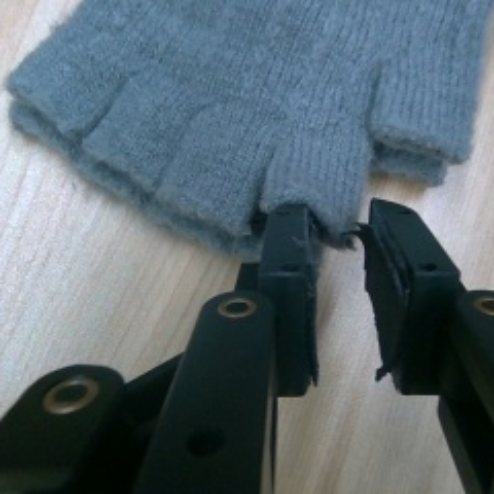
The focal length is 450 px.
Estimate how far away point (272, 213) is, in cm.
10.0
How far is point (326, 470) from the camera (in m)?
0.122
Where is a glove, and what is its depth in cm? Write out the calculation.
Position in the image: (225, 108)
Edges: (19, 127), (470, 127)
Apparent size = 470 - 19 = 451 px
Real size: about 12.5 cm
Distance from the camera = focal length * real size / apparent size = 450 * 12.5 / 451 = 12.5 cm
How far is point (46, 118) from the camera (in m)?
0.122
